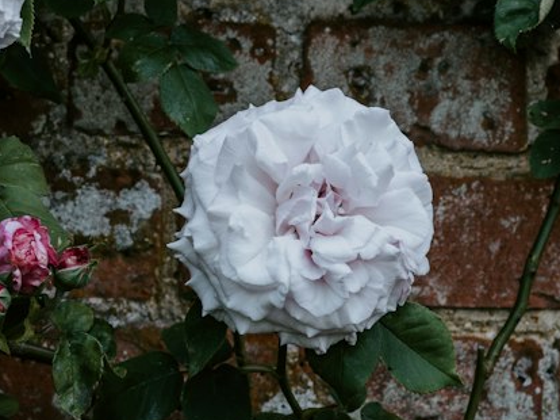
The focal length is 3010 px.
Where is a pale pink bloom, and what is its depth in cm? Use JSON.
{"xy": [303, 217], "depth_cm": 127.2}
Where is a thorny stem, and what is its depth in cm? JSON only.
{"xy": [505, 336], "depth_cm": 144.1}
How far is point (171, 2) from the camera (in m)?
1.428
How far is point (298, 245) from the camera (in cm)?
126.7
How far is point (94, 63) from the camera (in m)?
1.430
